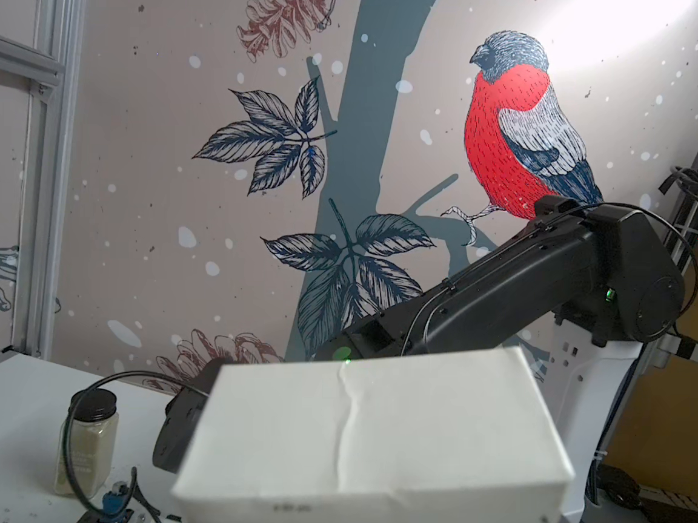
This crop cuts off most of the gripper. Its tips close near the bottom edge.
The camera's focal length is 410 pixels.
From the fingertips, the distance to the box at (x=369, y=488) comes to 34 mm.
